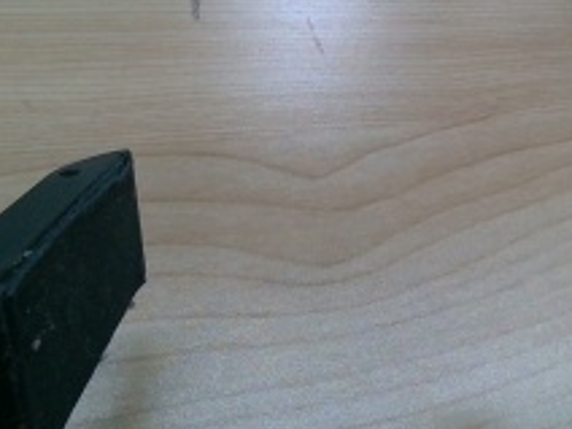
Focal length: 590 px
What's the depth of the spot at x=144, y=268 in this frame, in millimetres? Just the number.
122

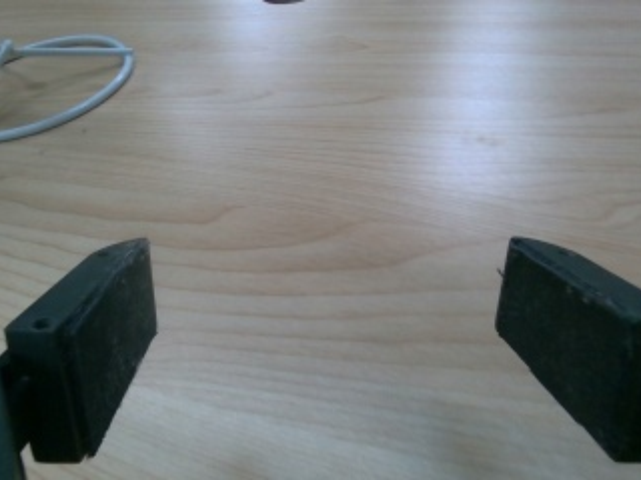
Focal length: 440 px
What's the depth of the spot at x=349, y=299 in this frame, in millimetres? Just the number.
155

